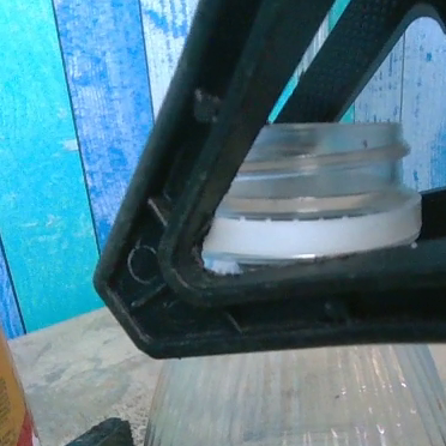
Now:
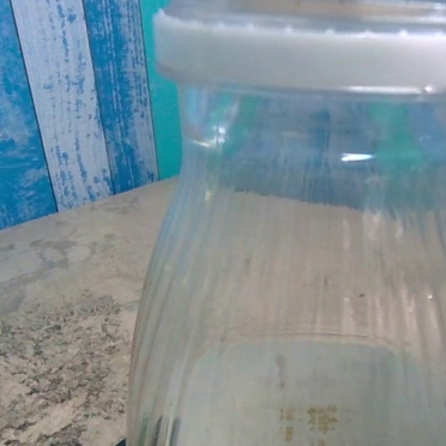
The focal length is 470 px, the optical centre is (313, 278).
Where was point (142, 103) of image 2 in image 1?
hidden
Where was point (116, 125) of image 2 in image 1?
hidden
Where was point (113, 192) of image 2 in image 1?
hidden
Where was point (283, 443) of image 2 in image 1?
moved
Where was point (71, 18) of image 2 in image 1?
hidden
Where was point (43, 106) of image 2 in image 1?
hidden
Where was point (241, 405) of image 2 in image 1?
moved
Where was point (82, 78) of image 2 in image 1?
hidden
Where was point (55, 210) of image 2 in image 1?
hidden
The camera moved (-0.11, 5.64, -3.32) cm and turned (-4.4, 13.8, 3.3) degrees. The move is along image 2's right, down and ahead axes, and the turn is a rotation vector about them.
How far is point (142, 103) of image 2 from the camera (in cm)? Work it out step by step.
In image 1: hidden, so can't triangulate
Depth by eye ≈ 69.1 cm
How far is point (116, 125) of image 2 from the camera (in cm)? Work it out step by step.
In image 1: hidden, so can't triangulate
Depth by eye ≈ 65.8 cm
